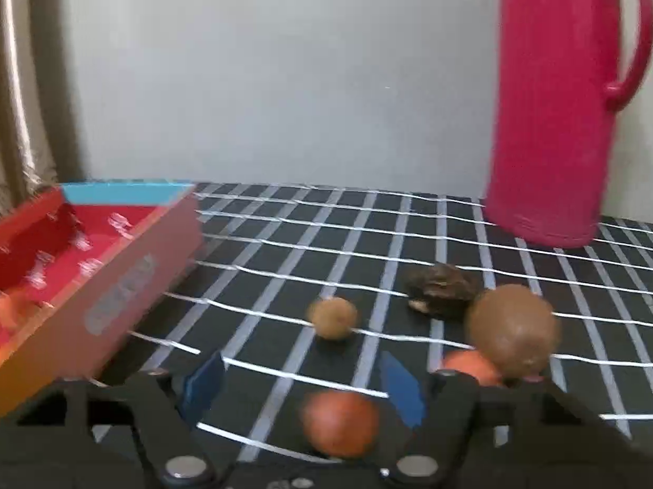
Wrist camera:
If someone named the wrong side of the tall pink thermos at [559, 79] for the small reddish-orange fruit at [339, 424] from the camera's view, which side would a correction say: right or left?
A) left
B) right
A
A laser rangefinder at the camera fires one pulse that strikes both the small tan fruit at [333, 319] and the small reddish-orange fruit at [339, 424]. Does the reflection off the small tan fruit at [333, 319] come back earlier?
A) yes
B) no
B
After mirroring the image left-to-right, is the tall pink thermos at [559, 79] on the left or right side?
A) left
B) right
A
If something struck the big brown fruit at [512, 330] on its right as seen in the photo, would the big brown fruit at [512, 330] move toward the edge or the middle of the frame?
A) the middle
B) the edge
A
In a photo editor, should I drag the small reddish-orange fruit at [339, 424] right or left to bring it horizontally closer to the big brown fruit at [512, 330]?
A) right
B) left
A
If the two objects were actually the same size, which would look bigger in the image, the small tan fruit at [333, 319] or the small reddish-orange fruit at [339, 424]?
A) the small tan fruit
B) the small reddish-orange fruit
B
